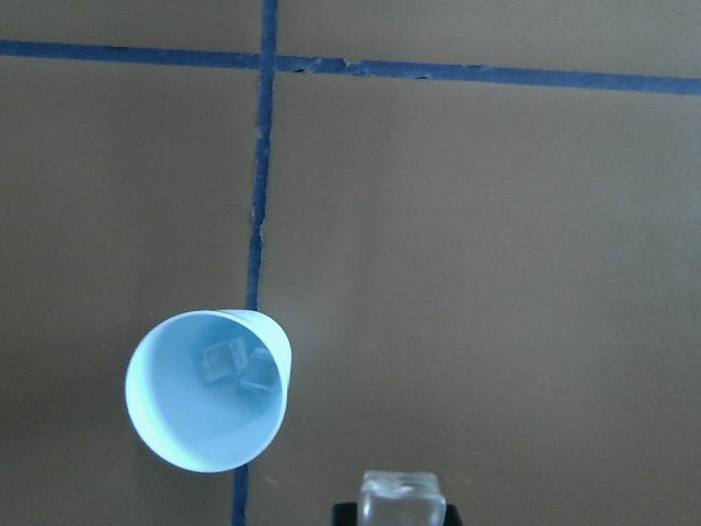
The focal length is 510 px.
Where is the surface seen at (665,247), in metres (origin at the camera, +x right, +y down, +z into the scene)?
(0.192, -0.009, 0.310)

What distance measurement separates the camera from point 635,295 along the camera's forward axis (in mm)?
312

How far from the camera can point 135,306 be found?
32.4 cm

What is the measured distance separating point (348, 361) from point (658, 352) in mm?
192

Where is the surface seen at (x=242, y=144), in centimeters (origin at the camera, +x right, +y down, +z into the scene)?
(-6.9, -7.4, 31.8)

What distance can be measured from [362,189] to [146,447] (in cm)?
21.7

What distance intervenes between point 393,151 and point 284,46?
0.094 metres

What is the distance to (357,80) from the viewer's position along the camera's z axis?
0.314 meters

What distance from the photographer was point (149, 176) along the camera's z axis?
12.62 inches

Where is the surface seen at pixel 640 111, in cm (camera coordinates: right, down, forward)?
(17.6, -9.2, 30.8)

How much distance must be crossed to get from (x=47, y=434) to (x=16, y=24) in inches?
10.39

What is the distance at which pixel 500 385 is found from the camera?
0.317 metres

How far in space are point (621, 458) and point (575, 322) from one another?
9.0 cm

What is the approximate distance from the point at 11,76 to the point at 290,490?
319 millimetres

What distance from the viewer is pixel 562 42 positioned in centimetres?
30.8

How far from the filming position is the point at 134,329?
12.78 inches

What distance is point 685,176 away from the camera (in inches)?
12.13

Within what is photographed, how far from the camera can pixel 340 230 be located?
1.042 feet
